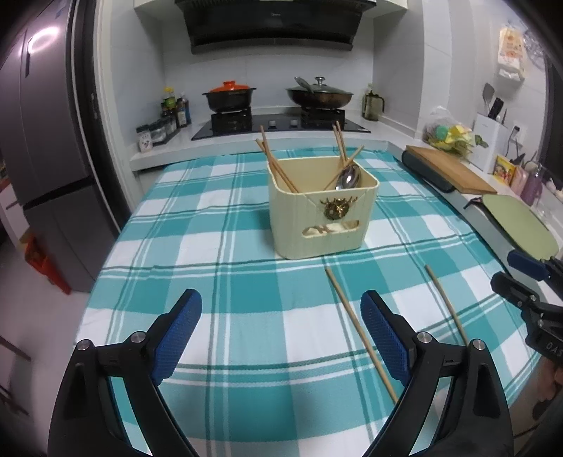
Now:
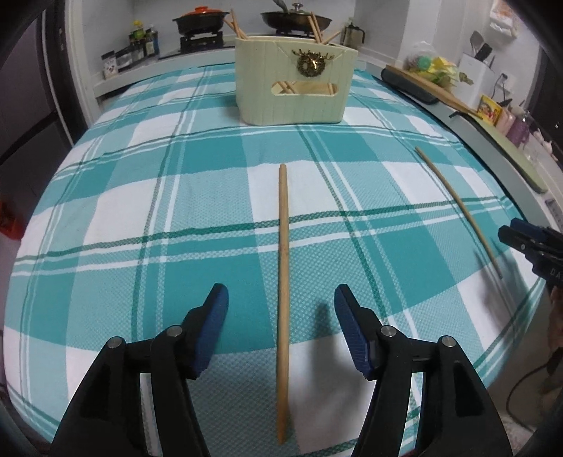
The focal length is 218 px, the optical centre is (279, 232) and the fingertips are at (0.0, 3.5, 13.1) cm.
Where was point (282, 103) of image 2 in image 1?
[311, 242]
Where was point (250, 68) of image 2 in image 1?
[283, 213]
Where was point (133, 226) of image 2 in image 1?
[198, 355]
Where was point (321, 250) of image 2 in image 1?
[332, 383]
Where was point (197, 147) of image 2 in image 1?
[241, 284]
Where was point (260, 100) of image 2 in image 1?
[292, 240]
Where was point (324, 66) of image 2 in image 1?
[348, 208]
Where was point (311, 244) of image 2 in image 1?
[326, 378]
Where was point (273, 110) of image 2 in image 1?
[304, 247]
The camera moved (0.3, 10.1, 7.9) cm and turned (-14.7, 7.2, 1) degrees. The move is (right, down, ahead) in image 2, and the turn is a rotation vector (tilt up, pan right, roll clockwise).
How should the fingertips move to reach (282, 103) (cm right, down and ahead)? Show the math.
Match in image 1: (311, 242)
Lens distortion: too large to triangulate
Depth ≈ 25.2 cm
Right of the camera ≈ 0.4 cm
Down from the camera ≈ -17.2 cm
From the fingertips = (right, down, depth) − fingertips = (0.4, -17.2, 25.2) − (0.0, 3.5, 13.1) = (0.4, -20.7, 12.1) cm
Is that point where the fingertips would close? no
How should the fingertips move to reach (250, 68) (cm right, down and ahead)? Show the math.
Match in image 1: (283, 213)
Lens distortion: too large to triangulate
Depth ≈ 20.7 cm
Right of the camera ≈ -3.5 cm
Down from the camera ≈ -20.0 cm
From the fingertips = (right, down, depth) − fingertips = (-3.5, -20.0, 20.7) − (0.0, 3.5, 13.1) = (-3.5, -23.5, 7.6) cm
Is that point where the fingertips would close? no
